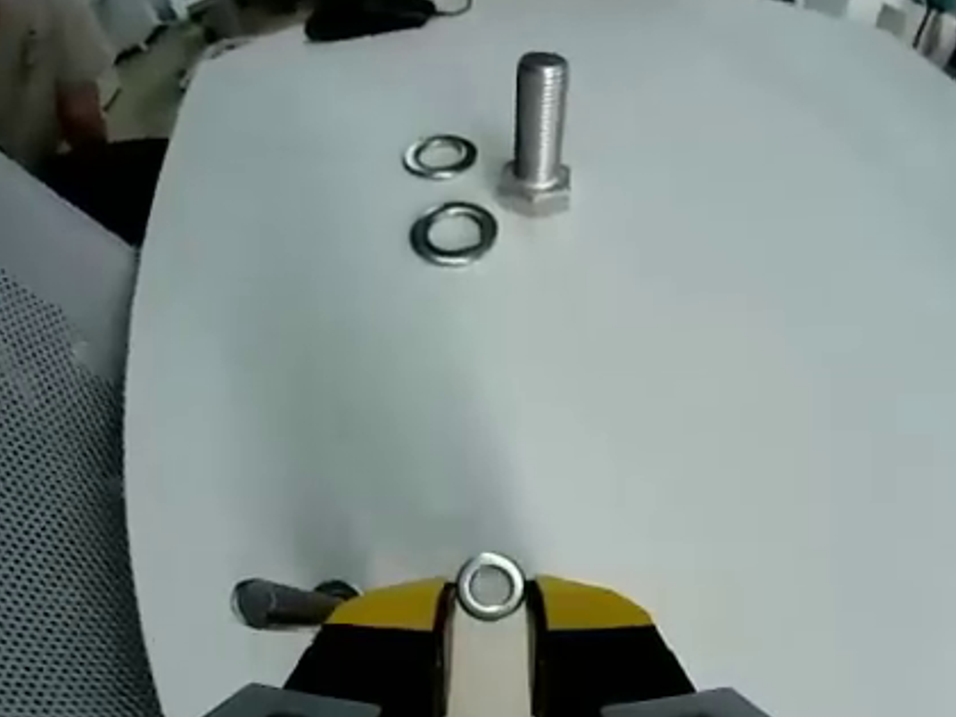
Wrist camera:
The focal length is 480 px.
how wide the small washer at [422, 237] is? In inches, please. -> I'd put it at 1.4 inches.
